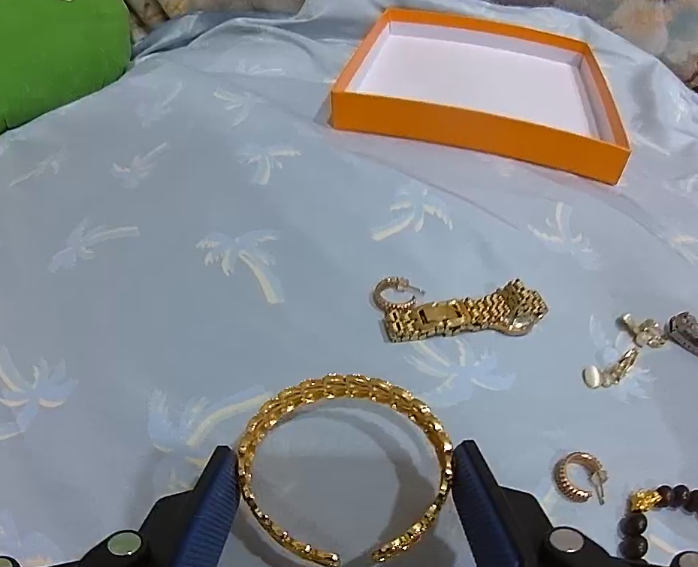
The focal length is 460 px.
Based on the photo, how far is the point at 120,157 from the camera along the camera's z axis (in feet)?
0.930

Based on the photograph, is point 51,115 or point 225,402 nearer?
point 225,402

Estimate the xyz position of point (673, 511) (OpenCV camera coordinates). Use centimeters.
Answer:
(11.5, 7.6, 11.8)

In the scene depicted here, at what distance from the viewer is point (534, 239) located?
0.736 feet

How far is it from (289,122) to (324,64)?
12.7 centimetres

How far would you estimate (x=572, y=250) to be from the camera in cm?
22.0

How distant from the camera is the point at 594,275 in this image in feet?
0.676

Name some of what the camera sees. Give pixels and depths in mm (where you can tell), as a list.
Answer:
- gold cuff bracelet (342,430)
- empty orange box (474,85): 371 mm
- gold watch (463,314): 175 mm

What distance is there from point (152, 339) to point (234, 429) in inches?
2.16

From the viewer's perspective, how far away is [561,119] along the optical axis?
13.59 inches

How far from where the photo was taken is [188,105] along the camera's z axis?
331 millimetres

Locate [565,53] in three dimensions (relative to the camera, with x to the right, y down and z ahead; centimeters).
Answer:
(21.7, -23.8, 39.1)

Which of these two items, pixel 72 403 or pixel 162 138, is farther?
pixel 162 138

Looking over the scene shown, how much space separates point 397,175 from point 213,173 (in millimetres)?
107

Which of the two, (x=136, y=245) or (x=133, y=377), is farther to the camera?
(x=136, y=245)

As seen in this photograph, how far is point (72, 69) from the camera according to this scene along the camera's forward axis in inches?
14.90

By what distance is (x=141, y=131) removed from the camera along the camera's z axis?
310mm

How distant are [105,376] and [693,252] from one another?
0.320m
